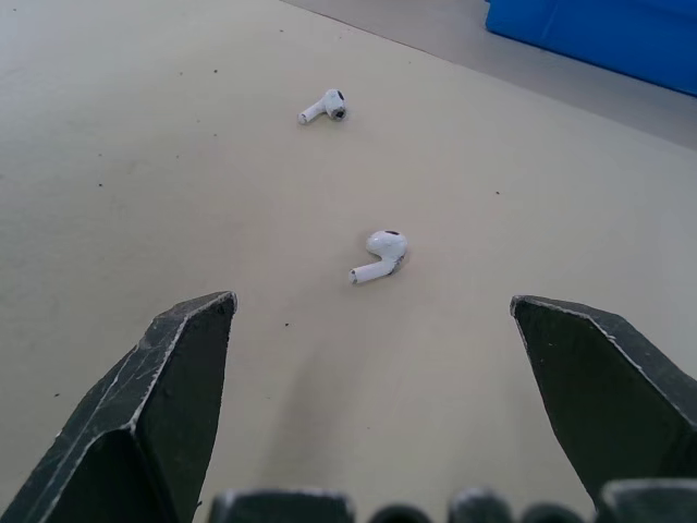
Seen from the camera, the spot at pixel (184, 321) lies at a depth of 0.076m.
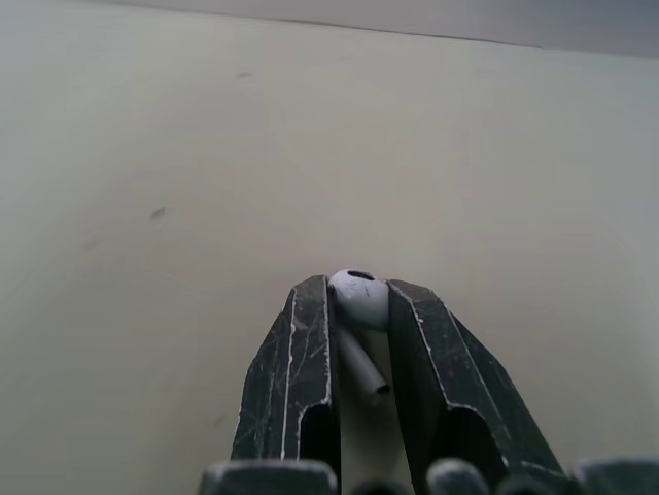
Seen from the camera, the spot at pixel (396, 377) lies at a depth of 0.081m.
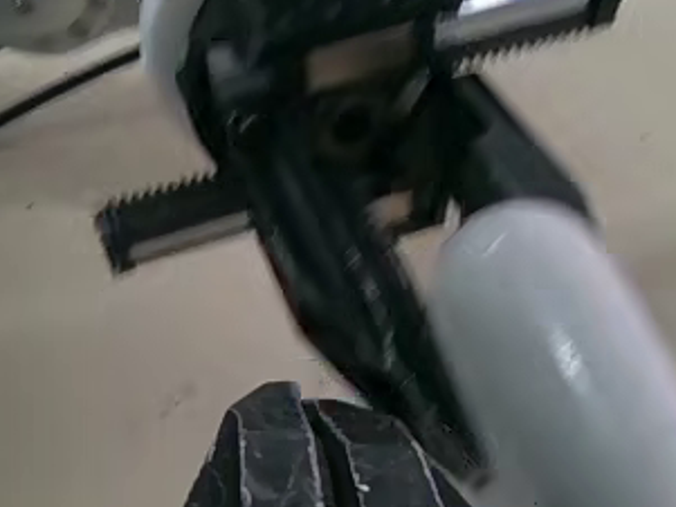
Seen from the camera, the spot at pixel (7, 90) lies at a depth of 0.318m.
